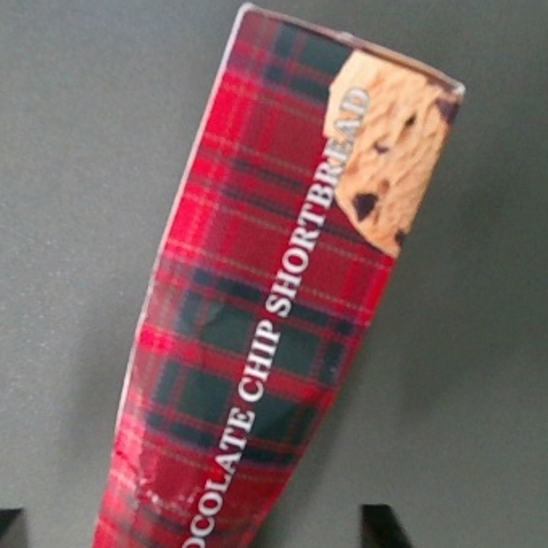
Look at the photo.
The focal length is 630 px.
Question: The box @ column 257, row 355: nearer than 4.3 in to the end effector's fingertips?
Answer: yes

